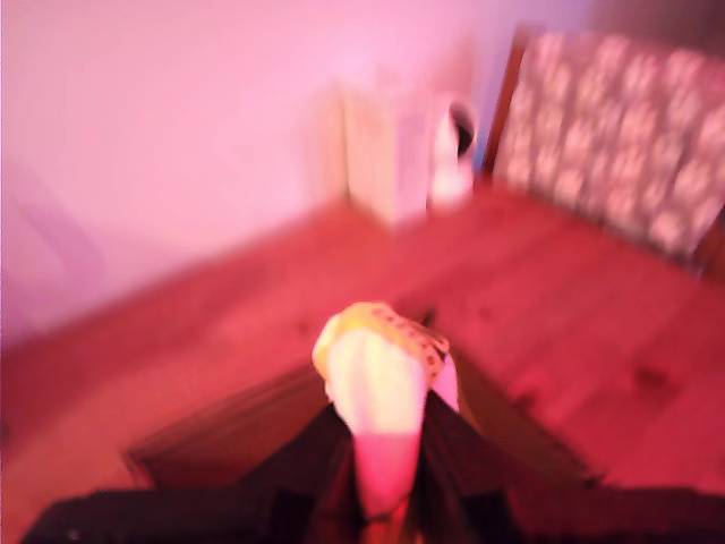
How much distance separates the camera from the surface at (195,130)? The surface at (195,130) sits about 484 millimetres away.
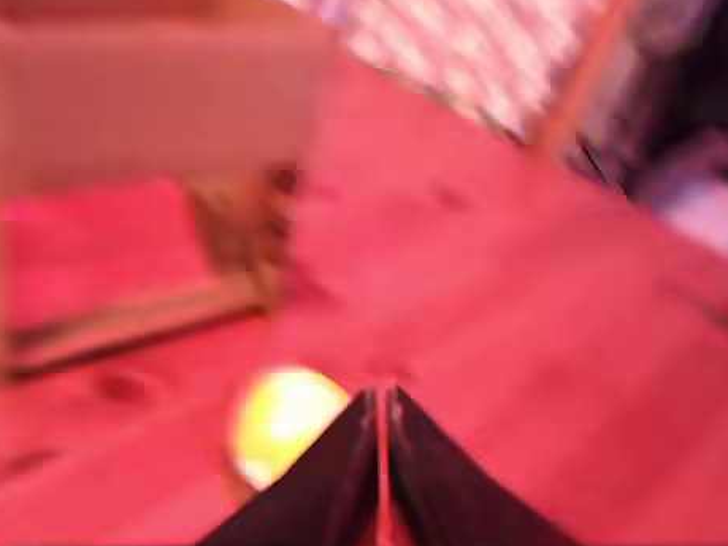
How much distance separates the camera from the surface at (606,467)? The surface at (606,467) sits about 374 millimetres away.
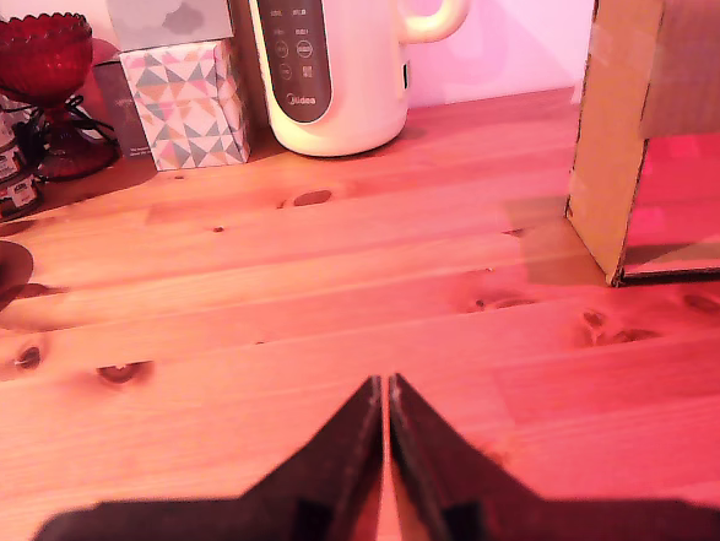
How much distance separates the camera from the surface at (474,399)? The surface at (474,399) sits about 287 millimetres away.
